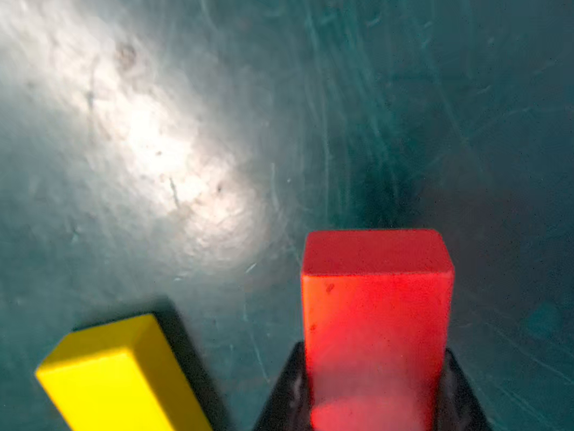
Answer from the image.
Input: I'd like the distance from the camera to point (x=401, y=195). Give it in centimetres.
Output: 9.8cm
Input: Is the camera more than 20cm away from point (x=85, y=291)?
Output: No
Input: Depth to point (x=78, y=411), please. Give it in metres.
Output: 0.121m
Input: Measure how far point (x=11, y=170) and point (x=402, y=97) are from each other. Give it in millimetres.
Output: 104mm
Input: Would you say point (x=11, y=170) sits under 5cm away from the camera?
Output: No
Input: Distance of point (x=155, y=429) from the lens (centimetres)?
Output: 12.2cm
